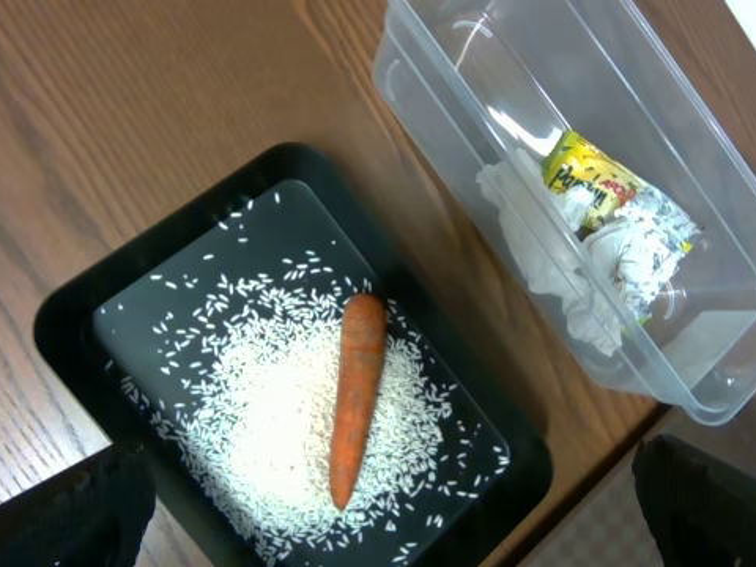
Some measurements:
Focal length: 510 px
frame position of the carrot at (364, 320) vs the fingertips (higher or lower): higher
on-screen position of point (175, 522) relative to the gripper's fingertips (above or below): below
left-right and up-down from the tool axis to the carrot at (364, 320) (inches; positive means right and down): (-0.6, 3.4)
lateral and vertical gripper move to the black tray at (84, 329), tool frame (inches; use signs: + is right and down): (-7.1, 3.3)
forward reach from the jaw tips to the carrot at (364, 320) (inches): 7.9
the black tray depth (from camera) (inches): 11.8
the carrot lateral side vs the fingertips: left
